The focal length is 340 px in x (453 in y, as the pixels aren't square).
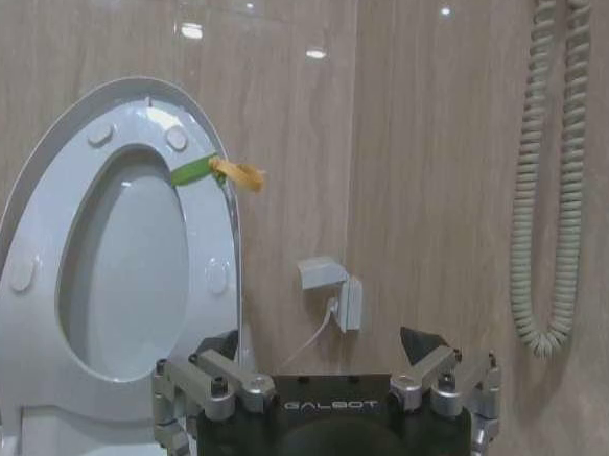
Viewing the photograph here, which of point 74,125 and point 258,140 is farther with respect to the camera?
point 258,140

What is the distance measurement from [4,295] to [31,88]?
0.500 m

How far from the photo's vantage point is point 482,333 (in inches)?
16.75

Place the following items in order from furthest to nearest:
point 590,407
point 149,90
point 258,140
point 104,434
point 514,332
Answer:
point 258,140, point 149,90, point 104,434, point 514,332, point 590,407

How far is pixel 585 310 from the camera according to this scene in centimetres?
30.2

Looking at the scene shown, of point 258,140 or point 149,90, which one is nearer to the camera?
point 149,90

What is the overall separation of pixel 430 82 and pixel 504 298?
30.6 cm

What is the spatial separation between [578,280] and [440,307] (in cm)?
21.7

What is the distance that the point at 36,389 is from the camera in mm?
534

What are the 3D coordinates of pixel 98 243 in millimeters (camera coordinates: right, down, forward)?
(-370, 21, 609)

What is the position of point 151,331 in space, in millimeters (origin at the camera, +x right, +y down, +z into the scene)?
(-281, 143, 621)

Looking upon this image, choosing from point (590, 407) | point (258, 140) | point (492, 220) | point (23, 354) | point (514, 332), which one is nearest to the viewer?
point (590, 407)

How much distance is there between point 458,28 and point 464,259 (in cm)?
26.0

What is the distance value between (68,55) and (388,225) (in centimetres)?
82.9

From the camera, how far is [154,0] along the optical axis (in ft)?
2.811

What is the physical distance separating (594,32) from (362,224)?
0.575 m

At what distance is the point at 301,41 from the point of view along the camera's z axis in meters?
0.932

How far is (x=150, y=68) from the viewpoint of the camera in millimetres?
871

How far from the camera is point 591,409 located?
0.957ft

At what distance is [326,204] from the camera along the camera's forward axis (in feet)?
3.212

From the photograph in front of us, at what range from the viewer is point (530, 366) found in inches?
13.93

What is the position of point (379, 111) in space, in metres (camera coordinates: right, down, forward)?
(0.173, -0.201, 0.776)

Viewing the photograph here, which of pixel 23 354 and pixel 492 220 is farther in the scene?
pixel 23 354
